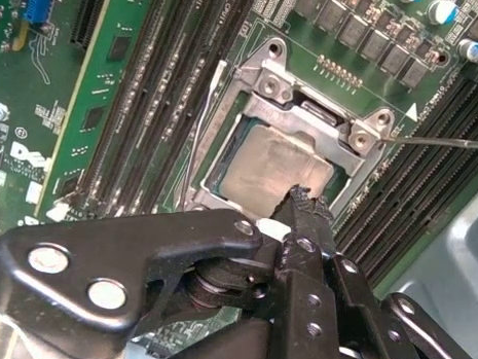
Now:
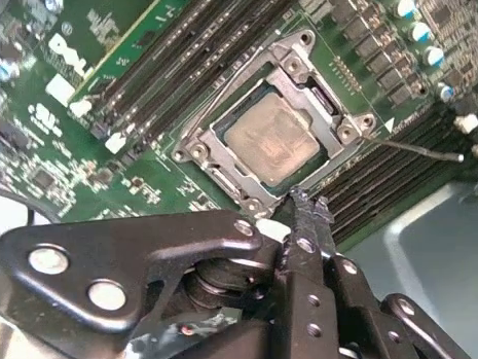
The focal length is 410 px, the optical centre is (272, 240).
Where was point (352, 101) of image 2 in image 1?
[356, 101]
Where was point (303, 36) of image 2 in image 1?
[271, 47]
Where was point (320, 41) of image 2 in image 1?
[293, 46]
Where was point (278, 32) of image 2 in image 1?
[240, 54]
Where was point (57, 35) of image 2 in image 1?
[14, 143]
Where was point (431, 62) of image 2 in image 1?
[441, 19]
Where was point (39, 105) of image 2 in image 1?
[27, 218]
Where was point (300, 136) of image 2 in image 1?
[306, 163]
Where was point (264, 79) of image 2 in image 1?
[242, 113]
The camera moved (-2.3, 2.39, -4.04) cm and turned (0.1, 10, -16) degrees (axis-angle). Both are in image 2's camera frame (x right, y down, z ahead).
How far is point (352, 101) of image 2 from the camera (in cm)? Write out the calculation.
In image 1: (356, 101)
Lens distortion: small
Corrected for the turn = (356, 101) rotated by (-0.1, -10, 16) degrees = (318, 124)
Parallax in x = 318 - 352 = -34 px
Pixels from centre = 318 - 272 = 46 px
Depth = (focal length * move right - pixels from centre * move ahead) / parallax = (410 * (-2.3) - 46 * (-4.04)) / (-34) = (-943 - (-185.84)) / (-34) = -757.16 / (-34) = 22.3 cm
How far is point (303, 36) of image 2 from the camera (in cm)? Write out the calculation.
In image 1: (271, 47)
Lens distortion: small
Corrected for the turn = (271, 47) rotated by (-0.1, -10, 16) degrees = (254, 44)
Parallax in x = 254 - 303 = -49 px
Pixels from centre = 254 - 272 = -18 px
Depth = (focal length * move right - pixels from centre * move ahead) / parallax = (410 * (-2.3) - (-18) * (-4.04)) / (-49) = (-943 - 72.72) / (-49) = -1015.72 / (-49) = 20.7 cm
